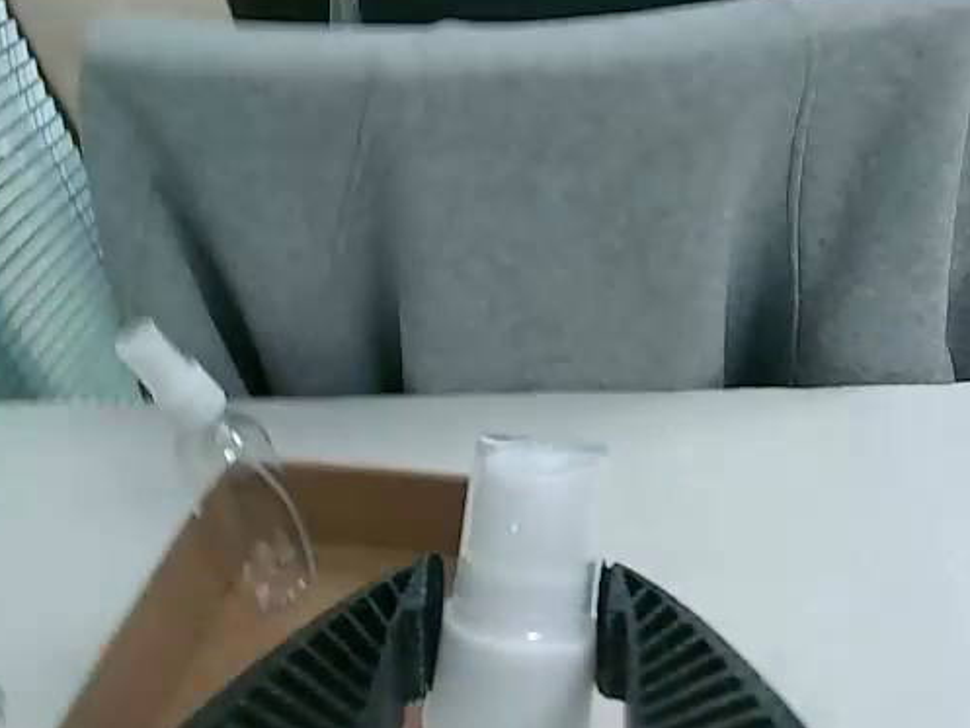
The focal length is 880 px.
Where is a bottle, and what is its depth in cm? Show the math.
Pixel: (225, 451)
Edges: (190, 477), (268, 437)
Span in the image = sqrt((268 - 190)**2 + (477 - 437)**2) = 88 px
Real span ~ 3.8 cm
Depth = focal length * real span / span in the image = 880 * 3.8 / 88 = 38.0 cm
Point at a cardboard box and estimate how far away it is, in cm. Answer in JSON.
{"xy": [196, 631], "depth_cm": 39.1}
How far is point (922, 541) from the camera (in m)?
0.404
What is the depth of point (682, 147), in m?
0.400
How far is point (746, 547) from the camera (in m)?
0.415
